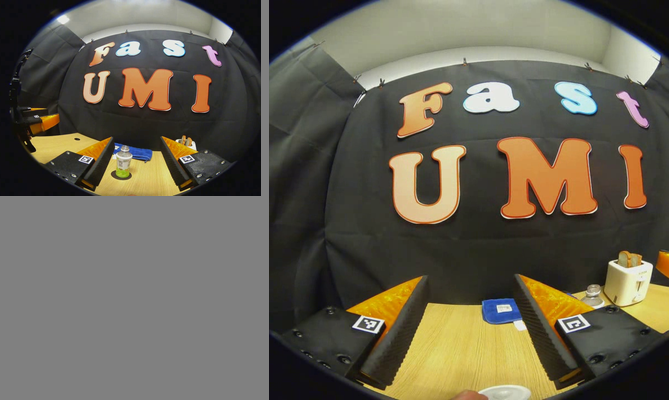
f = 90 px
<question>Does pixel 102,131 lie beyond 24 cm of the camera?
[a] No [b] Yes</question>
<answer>[b]</answer>
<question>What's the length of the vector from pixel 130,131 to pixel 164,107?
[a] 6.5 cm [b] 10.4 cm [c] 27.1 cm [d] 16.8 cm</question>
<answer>[c]</answer>
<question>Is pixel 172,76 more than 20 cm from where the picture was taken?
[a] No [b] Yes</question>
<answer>[b]</answer>
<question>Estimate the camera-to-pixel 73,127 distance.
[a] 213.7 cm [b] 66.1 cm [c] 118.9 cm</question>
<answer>[b]</answer>
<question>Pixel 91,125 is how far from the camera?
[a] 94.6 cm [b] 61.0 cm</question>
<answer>[b]</answer>
